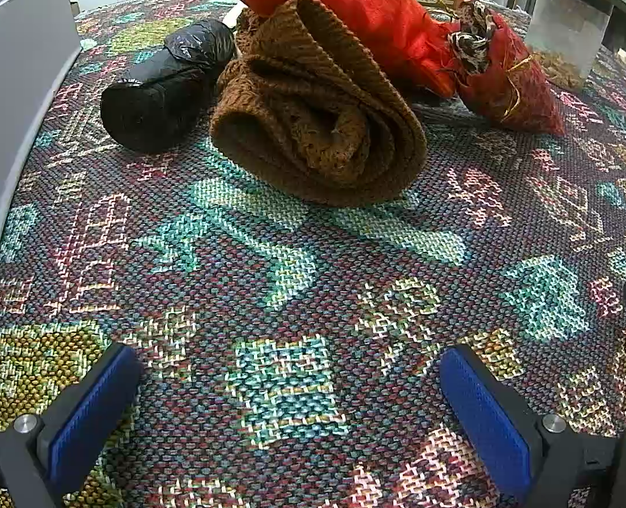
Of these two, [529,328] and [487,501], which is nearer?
[487,501]

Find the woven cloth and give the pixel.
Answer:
[282, 286]

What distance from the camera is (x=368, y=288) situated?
0.408ft

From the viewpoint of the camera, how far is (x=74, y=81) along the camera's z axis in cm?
21.6

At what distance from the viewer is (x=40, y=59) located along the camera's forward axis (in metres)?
0.171

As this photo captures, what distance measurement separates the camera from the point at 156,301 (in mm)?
115

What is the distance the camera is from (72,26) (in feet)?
0.754

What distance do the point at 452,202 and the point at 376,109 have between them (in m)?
0.065

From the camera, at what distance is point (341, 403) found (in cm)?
10.0

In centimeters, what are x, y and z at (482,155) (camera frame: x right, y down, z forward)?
(9.5, -5.4, 17.7)

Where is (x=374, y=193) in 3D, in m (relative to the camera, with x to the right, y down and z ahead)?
(0.025, -0.024, 0.139)

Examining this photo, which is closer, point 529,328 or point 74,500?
point 74,500

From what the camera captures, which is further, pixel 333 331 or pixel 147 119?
pixel 147 119

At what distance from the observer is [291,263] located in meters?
0.128

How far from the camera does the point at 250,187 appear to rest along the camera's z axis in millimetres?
149

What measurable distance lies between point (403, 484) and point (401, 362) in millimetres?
39

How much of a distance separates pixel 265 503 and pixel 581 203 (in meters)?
0.211

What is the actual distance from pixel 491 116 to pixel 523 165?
35 millimetres
